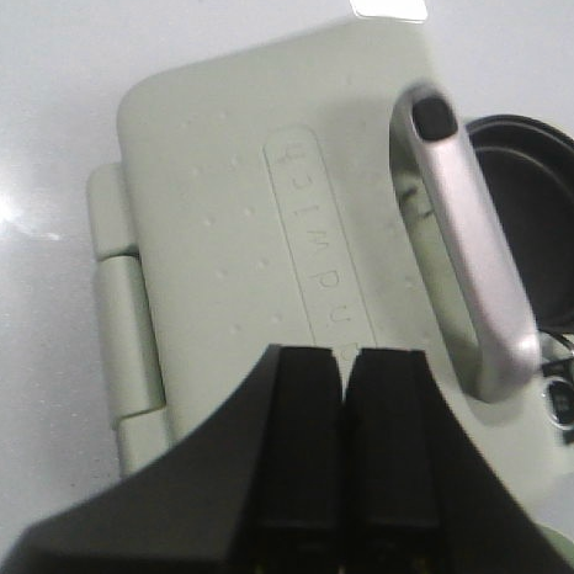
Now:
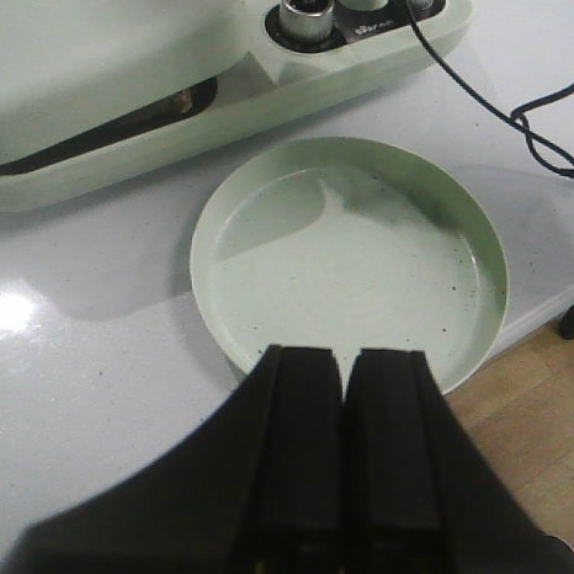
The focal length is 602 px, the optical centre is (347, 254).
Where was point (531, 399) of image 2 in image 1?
hidden
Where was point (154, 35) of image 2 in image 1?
hidden
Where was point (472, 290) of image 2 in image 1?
out of view
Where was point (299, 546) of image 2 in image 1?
on the gripper
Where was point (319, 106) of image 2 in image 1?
hidden
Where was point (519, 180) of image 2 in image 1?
out of view
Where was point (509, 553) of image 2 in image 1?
on the gripper
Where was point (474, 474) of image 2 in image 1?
on the gripper
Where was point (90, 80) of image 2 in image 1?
hidden
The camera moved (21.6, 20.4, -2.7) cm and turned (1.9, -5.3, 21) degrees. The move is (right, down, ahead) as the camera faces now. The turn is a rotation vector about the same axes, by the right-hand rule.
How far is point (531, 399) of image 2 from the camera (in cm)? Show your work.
Match in image 1: hidden, so can't triangulate
Estimated depth ≈ 115.8 cm
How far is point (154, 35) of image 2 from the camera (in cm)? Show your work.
Match in image 1: hidden, so can't triangulate
Estimated depth ≈ 29.6 cm
